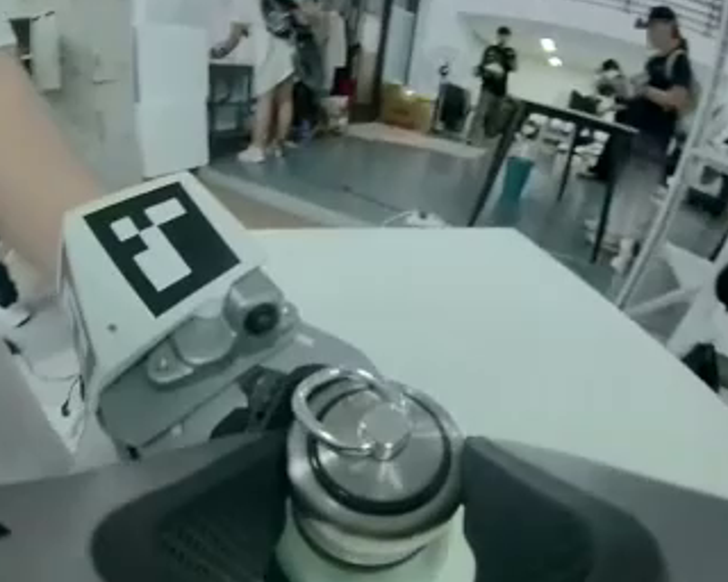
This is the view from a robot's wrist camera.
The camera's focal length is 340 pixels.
[request] Point (x=428, y=171) or point (x=267, y=185), farther from camera?
[reply] point (x=428, y=171)
[request] Is point (x=174, y=167) nearer than 3.6 m to the camera or not? Yes or no?
[reply] yes
[request] Checking: how far is point (x=428, y=171) from point (x=360, y=37)?
[reply] about 2.69 m
[request] What's the distance to point (x=360, y=37) from the camera position?
[reply] about 3.87 m
[request] How far is it from point (x=87, y=110) over to point (x=174, y=167)?
[reply] about 0.72 m
